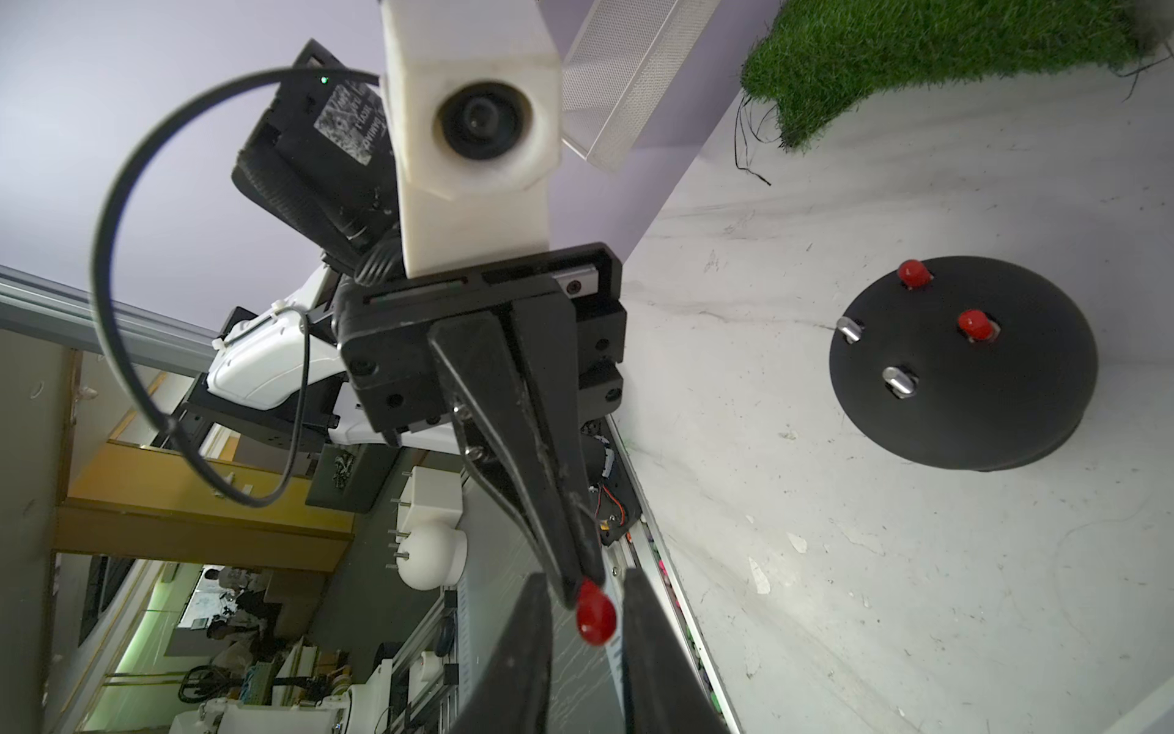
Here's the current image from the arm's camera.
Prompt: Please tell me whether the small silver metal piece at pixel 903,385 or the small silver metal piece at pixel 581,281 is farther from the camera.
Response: the small silver metal piece at pixel 903,385

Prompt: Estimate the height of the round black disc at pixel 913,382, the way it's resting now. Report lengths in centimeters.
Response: 11.9 cm

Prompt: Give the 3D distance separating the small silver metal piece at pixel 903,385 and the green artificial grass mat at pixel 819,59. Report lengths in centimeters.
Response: 36.2 cm

